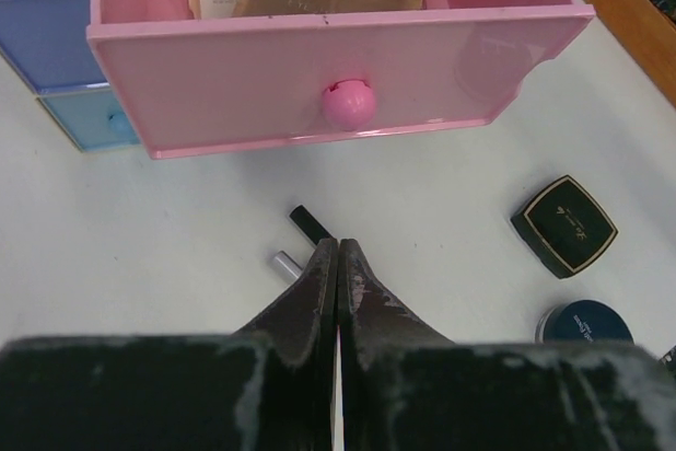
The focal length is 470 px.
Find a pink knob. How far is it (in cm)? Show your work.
Location: (349, 100)
Endpoints: (323, 105), (375, 105)
Apparent size = 375 − 323 = 52 px
Actual size ≈ 1.8 cm
Depth = focal length × actual size / apparent size = 470 × 1.8 / 52 = 16.3 cm
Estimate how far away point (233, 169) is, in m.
0.359
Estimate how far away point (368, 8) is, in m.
0.187
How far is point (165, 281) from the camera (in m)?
0.322
